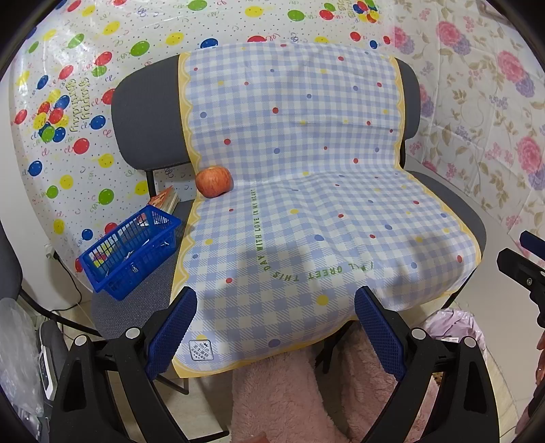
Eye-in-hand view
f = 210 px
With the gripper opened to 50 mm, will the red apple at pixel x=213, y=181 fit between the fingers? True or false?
false
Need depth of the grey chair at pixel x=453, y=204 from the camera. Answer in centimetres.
About 37.1 cm from the camera.
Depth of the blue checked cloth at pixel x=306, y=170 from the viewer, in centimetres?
51.4 cm, roughly.
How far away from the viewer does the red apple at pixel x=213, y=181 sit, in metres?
0.426 m.
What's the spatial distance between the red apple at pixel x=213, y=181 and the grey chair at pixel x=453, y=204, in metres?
Straight line: 0.568 m.
